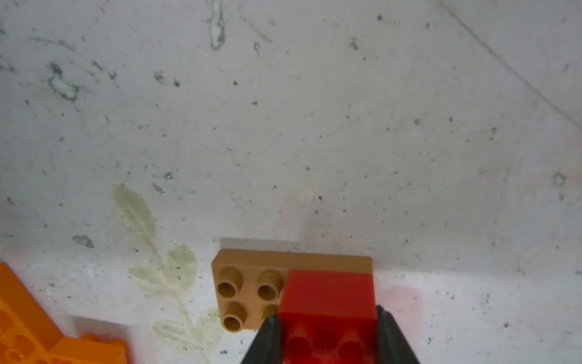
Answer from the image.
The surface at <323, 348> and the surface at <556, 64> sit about 109 millimetres from each other.
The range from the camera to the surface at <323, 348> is 90 millimetres.
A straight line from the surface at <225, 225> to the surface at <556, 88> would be 125 millimetres long.
